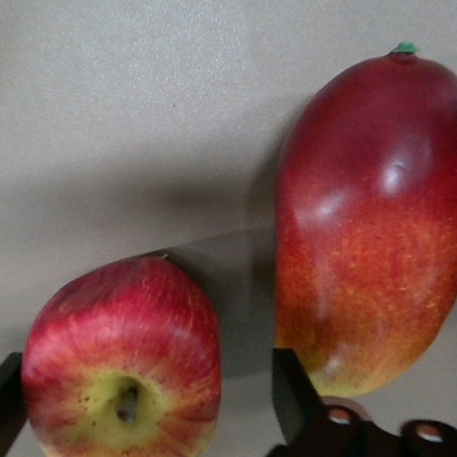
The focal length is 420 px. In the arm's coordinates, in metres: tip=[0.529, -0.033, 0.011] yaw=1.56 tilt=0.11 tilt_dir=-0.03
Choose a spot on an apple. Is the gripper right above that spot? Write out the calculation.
Apple: at (121, 365)
Spot straight below the gripper: (154, 360)
Error right in the picture ~ -0.006 m
Error up in the picture ~ 0.025 m
Picture right, in the arm's axes = (cos(yaw), sin(yaw)) = (cos(1.56), sin(1.56)) = (0.011, 1.000)
Picture up, in the arm's axes = (-sin(yaw), cos(yaw)) = (-1.000, 0.011)
Move = error right * picture right + error up * picture up = -0.006 * (0.011, 1.000) + 0.025 * (-1.000, 0.011) = (-0.025, -0.006) m
Target = tip + move = (0.529, -0.033) + (-0.025, -0.006) = (0.504, -0.039) m
Length of the move = sqrt((-0.025)**2 + (-0.006)**2) = 0.026 m
Lined up (within 0.02 m)? 0.026 >= 0.02, so no
